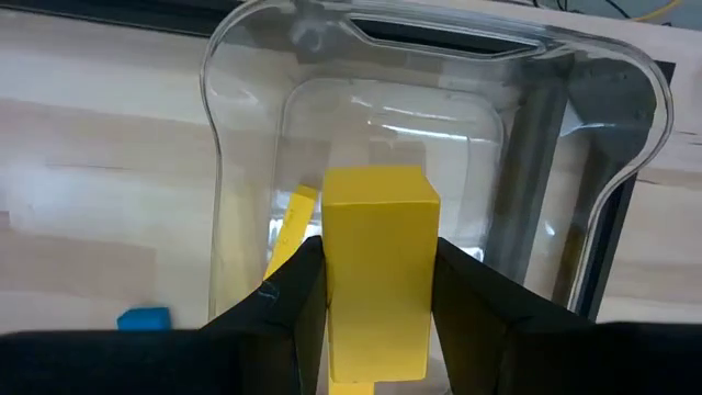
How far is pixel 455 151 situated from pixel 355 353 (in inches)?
6.50

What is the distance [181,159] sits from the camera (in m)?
0.23

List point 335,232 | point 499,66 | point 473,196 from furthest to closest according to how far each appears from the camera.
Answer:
1. point 473,196
2. point 499,66
3. point 335,232

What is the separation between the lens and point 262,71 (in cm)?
22.5

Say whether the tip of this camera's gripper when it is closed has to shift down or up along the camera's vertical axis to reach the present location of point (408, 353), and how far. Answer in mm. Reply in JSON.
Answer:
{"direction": "down", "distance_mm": 30}

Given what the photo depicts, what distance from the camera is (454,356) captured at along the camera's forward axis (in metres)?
0.08

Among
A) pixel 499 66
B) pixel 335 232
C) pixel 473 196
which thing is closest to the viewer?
pixel 335 232

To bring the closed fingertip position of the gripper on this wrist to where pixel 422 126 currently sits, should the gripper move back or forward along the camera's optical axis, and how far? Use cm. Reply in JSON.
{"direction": "forward", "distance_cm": 12.4}

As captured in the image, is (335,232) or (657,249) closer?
(335,232)

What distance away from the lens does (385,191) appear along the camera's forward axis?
98mm

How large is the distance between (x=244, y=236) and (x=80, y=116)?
13.0 cm

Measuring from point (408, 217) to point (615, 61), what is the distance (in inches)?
7.94

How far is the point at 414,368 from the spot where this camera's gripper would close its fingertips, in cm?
3.6

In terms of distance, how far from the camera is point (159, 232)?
9.58 inches

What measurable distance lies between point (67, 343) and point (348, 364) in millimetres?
87

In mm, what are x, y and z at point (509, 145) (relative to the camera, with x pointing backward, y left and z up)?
(-234, -105, 33)

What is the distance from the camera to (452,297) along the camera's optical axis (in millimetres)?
83

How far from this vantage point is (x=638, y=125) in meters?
0.22

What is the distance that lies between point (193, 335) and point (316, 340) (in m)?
0.05

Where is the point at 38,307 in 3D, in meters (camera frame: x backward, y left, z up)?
(-0.251, 0.222, -0.080)

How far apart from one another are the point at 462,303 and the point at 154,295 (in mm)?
244

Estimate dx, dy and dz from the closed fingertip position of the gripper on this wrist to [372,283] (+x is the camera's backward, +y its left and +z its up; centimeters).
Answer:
(1.1, 0.4, -0.6)

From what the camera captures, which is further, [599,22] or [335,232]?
[599,22]

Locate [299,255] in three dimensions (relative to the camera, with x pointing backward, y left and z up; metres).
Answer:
(-0.091, 0.013, -0.015)

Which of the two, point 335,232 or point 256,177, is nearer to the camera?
point 335,232

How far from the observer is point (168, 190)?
0.24m

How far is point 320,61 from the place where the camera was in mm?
222
